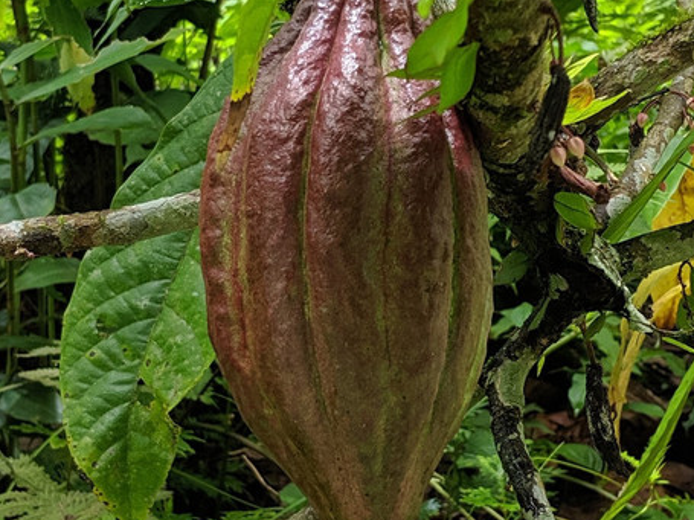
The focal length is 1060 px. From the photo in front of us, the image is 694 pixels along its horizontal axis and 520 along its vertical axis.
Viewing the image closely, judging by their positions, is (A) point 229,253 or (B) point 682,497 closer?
(A) point 229,253

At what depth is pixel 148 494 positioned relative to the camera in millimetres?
811

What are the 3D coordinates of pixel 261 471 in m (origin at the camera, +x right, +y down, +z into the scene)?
(-0.14, 0.35, 1.76)

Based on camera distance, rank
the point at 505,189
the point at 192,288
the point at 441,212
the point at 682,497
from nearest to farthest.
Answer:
the point at 441,212 < the point at 505,189 < the point at 192,288 < the point at 682,497

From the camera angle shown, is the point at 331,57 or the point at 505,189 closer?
the point at 331,57

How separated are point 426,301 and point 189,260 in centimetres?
36

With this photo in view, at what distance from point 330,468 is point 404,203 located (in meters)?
0.13

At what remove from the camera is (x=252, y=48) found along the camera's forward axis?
1.52ft

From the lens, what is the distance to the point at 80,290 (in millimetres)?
824

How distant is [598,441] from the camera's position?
670 mm

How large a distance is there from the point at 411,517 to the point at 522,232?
210 mm

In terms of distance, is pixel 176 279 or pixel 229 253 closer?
pixel 229 253

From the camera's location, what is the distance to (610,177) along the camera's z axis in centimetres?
75

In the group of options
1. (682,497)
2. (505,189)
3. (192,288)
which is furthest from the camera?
(682,497)

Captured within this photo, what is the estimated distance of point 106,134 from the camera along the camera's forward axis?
5.24 feet

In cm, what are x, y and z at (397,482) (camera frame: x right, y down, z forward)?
(2, 11, 52)

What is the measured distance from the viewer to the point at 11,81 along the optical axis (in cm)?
182

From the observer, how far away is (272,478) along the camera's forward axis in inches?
69.3

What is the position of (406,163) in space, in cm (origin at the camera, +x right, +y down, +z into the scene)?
(3, -4, 49)

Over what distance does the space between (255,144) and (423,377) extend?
0.45 feet

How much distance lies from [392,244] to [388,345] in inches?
1.8

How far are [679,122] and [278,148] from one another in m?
0.49

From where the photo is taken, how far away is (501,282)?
747mm
